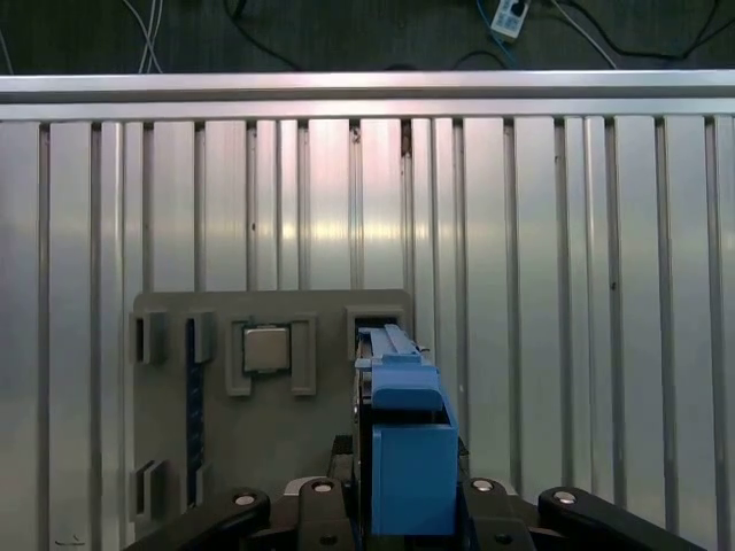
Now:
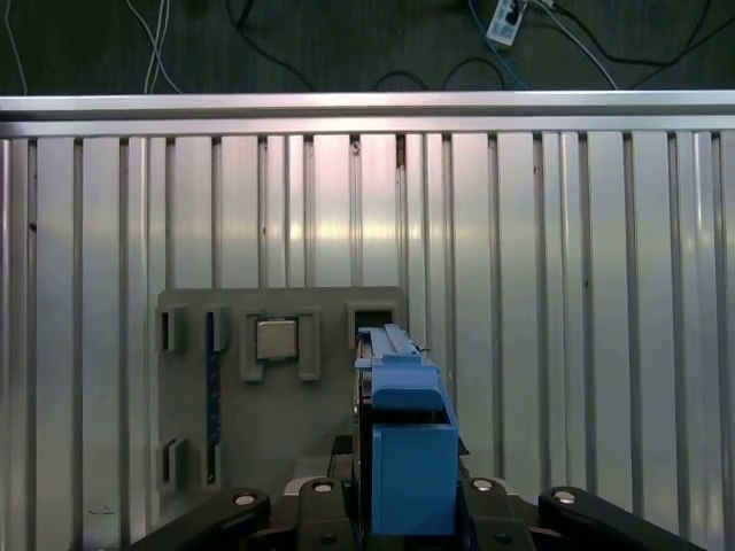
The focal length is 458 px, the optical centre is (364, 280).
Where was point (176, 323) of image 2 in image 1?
[152, 330]
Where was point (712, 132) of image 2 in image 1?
out of view
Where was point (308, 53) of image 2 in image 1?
[306, 46]
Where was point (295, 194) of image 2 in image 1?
[288, 186]
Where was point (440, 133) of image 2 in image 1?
[450, 118]
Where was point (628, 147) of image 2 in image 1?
[661, 133]
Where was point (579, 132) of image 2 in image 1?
[605, 117]
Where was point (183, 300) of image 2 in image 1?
[161, 305]
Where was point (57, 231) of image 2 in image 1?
[21, 228]
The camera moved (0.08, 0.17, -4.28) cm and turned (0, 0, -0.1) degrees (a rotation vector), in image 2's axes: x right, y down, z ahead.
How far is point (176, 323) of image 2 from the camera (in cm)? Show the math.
Same point in image 1: (152, 330)
Lens distortion: small
With the camera's turn undone = (152, 330) rotated by (0, 0, 0.1) degrees = (152, 330)
Parallax in x = 152 - 176 = -24 px
Pixels from centre = 152 - 364 = -212 px
Depth = (focal length × move right - pixels from centre × move ahead) / parallax = (458 × 0.08 - (-212) × (-4.28)) / (-24) = (36.64 - 907.36) / (-24) = -870.72 / (-24) = 36.3 cm
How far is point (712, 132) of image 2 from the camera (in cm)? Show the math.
Same point in image 1: out of view, so can't triangulate
Depth by eye ≈ 40.2 cm
